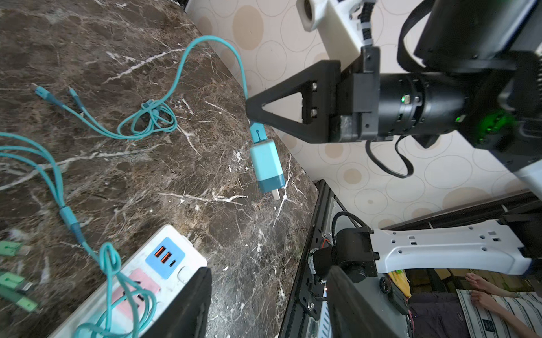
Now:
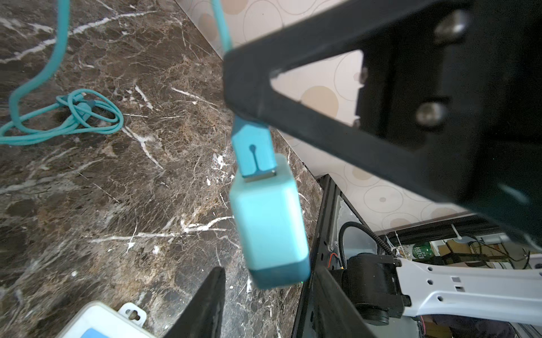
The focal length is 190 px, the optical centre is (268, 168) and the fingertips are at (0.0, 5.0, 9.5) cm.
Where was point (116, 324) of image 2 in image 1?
[180, 239]
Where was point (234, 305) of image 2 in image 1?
[248, 258]
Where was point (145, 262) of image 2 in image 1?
[190, 214]
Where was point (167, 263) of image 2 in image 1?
[204, 218]
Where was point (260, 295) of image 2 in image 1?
[267, 257]
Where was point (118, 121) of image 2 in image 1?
[174, 122]
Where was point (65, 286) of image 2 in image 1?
[147, 217]
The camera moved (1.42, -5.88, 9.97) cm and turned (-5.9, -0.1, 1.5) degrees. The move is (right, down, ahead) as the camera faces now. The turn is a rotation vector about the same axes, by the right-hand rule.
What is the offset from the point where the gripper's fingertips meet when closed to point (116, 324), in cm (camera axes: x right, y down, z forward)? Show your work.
Match in image 1: (180, 239)
Lens distortion: small
With the camera's turn undone = (180, 239) rotated by (5.9, 0.1, -1.5) degrees = (185, 220)
Shift in y = 220 - 324 = -104 px
Pixels from centre = 220 - 168 = 52 px
Depth = (focal length * move down - pixels from centre * move ahead) / shift = (190 * (-5.88) - 52 * 9.97) / (-104) = (-1117.2 - 518.44) / (-104) = -1635.64 / (-104) = 15.7 cm
Right of the camera: about -12.6 cm
Down from the camera: about 12.1 cm
Offset = (right, down, depth) - fingertips = (-12.6, 12.1, 15.7) - (0.0, 5.0, 9.5) = (-12.6, 7.1, 6.2) cm
Would the fingertips close on that exact spot? no
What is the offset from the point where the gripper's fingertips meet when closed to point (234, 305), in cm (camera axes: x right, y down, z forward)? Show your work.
Match in image 1: (248, 258)
Lens distortion: small
With the camera's turn undone = (248, 258) rotated by (5.9, 0.1, -1.5) degrees = (251, 236)
Shift in y = 236 - 305 = -69 px
Pixels from centre = 236 - 168 = 68 px
Depth = (focal length * move down - pixels from centre * move ahead) / shift = (190 * (-5.88) - 68 * 9.97) / (-69) = (-1117.2 - 677.96) / (-69) = -1795.16 / (-69) = 26.0 cm
Right of the camera: about -4.7 cm
Down from the camera: about 17.6 cm
Offset = (right, down, depth) - fingertips = (-4.7, 17.6, 26.0) - (0.0, 5.0, 9.5) = (-4.7, 12.6, 16.5) cm
Would the fingertips close on that exact spot? no
